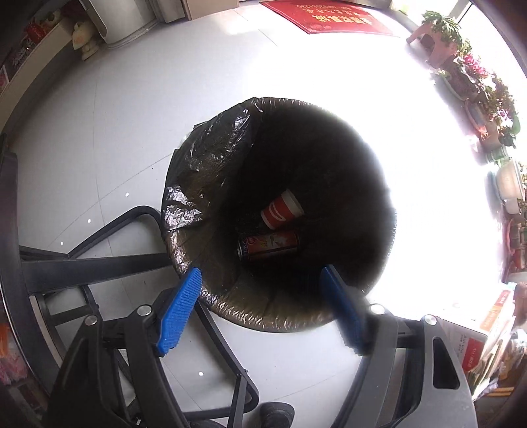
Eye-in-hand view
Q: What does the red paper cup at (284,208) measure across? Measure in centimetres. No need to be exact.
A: About 6 centimetres across.
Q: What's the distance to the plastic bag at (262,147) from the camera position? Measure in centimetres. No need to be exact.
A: Roughly 27 centimetres from the viewpoint.
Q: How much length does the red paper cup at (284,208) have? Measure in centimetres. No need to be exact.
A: I make the red paper cup at (284,208) about 8 centimetres.
